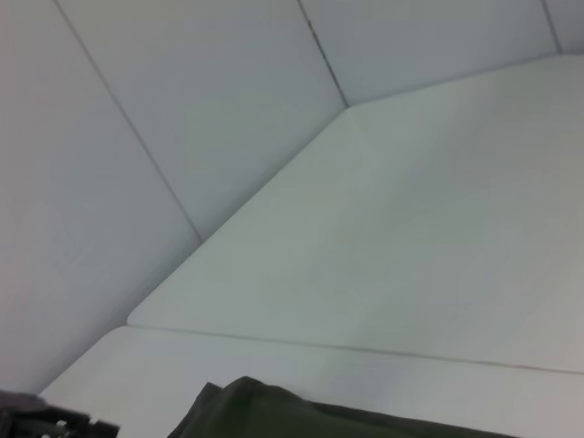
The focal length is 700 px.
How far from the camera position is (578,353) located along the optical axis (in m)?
0.506

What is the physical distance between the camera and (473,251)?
68.4cm

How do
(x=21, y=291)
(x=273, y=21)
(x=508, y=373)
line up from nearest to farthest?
(x=508, y=373) → (x=21, y=291) → (x=273, y=21)

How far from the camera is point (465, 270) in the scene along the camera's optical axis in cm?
66.3

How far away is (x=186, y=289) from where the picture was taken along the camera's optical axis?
3.104ft

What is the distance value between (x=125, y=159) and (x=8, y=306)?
0.850 feet

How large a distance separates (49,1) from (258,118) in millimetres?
373

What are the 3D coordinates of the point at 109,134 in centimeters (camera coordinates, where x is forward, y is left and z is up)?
(99.3, 25.8, 11.9)

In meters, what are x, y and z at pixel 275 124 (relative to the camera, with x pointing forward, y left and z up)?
(1.194, 0.029, 0.160)

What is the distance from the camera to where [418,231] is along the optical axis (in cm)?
77.2

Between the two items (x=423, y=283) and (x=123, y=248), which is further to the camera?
(x=123, y=248)

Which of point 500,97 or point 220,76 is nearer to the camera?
point 500,97

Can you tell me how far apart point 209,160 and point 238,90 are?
12.9 centimetres

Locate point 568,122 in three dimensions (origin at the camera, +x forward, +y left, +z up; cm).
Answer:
(82.1, -31.2, 11.0)

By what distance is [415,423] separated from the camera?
1.704 ft

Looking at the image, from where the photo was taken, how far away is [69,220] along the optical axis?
0.950m

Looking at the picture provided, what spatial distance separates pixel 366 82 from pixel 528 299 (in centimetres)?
72.1

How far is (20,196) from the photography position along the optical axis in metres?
0.906

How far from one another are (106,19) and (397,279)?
1.891 ft

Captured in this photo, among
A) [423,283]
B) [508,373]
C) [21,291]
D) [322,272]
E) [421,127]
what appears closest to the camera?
[508,373]

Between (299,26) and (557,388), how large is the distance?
0.873 meters

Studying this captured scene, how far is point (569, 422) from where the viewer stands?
0.459 m

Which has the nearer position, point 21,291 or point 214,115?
point 21,291
